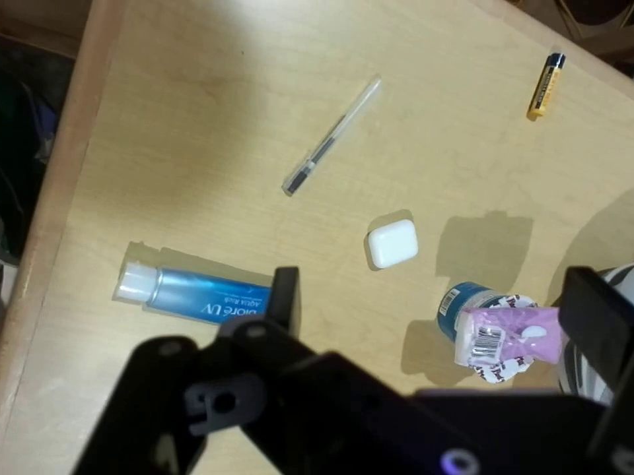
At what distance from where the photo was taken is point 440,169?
512 millimetres

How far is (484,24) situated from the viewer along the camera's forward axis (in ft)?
1.601

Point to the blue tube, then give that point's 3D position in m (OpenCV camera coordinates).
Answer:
(201, 295), at (-0.104, 0.052, 0.442)

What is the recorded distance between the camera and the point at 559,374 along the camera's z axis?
1.819 feet

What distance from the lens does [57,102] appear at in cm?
64.7

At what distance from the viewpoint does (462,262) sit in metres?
0.551

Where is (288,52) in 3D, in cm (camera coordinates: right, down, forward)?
(-2.5, -16.6, 43.6)

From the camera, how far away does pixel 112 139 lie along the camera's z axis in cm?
40.9

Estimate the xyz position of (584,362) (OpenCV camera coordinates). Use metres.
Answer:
(0.290, 0.136, 0.512)

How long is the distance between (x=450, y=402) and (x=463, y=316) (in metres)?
0.382

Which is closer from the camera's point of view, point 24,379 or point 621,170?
point 24,379

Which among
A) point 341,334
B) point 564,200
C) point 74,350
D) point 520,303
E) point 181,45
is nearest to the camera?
point 181,45

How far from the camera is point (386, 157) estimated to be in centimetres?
48.9

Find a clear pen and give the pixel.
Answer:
[332, 136]

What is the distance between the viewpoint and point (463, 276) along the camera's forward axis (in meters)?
0.556

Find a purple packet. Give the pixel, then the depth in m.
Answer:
(512, 335), 0.449 m

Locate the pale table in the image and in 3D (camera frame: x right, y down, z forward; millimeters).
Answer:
(458, 152), at (153, -91, 514)

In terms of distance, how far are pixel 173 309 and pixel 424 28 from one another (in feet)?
1.176

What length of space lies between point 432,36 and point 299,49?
5.45 inches

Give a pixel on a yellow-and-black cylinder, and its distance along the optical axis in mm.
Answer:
(545, 88), 518 mm

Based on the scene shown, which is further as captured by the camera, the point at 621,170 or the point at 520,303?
the point at 621,170

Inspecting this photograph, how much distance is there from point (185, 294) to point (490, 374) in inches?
12.21

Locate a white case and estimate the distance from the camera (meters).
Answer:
(393, 243), 0.498 meters
